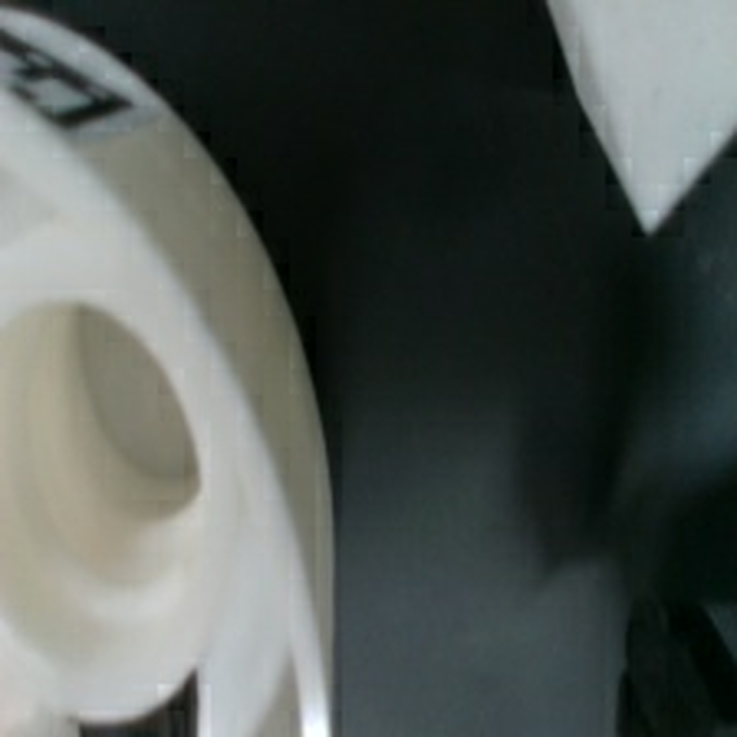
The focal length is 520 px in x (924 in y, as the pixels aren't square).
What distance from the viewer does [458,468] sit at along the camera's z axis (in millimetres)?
92

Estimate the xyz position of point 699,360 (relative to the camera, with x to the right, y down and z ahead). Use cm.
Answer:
(5.7, 0.0, 9.1)

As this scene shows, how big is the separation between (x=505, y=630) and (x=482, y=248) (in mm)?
42

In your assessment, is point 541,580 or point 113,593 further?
point 541,580

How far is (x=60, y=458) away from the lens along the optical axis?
71mm

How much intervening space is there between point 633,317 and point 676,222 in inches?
0.42

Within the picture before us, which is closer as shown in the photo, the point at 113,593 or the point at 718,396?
the point at 113,593

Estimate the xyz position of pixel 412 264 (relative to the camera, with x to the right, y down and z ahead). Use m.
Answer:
(0.006, -0.009, 0.085)

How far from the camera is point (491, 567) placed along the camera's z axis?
0.096 m

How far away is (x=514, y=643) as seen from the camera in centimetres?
10.0

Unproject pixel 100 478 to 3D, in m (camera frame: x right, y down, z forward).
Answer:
(-0.038, 0.009, 0.073)

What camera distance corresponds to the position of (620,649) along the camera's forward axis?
3.98 inches

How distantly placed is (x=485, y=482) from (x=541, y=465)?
0.033 ft

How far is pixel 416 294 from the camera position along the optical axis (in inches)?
3.39

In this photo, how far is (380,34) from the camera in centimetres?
7.9

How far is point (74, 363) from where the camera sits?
0.235 ft

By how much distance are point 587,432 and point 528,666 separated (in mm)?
28

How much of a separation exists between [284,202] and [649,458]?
6.9cm

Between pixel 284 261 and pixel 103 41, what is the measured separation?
3.2 centimetres

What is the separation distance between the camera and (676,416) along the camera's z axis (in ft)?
0.303
